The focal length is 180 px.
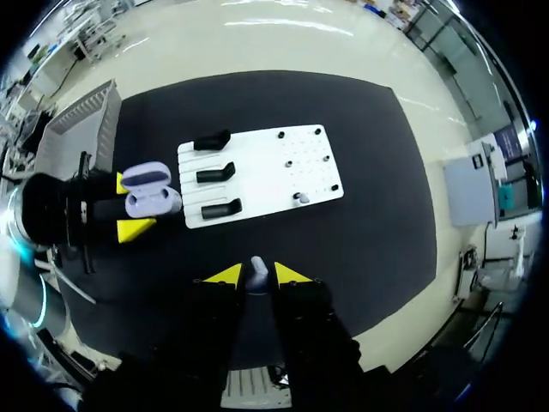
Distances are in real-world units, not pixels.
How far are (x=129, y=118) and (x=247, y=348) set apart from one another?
1.829 feet

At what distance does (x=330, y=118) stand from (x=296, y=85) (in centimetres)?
11.6

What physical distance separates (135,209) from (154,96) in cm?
35.9

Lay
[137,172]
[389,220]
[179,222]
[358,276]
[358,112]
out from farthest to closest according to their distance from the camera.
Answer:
[358,112] → [389,220] → [358,276] → [179,222] → [137,172]

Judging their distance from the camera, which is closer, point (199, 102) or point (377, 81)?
point (199, 102)

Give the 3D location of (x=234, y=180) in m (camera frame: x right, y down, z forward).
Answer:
(-0.051, -0.034, 0.311)

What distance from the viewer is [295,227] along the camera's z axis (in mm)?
314

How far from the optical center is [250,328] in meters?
0.274

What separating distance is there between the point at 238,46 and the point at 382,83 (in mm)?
497

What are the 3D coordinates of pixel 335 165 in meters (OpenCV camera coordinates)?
(0.145, -0.071, 0.344)

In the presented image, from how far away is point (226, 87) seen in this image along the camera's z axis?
1.138 ft

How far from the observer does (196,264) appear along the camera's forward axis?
28.1cm

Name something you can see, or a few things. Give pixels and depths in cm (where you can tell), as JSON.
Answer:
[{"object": "small pale earbud", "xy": [256, 270]}, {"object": "board", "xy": [258, 159], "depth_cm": 32.3}, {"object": "case", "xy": [147, 190], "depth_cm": 12.8}]

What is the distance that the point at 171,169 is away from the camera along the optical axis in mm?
303

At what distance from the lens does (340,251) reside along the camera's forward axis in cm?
31.8

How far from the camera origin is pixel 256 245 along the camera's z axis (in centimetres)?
30.1

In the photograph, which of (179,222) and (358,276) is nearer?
(179,222)

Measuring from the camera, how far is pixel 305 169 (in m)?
0.332
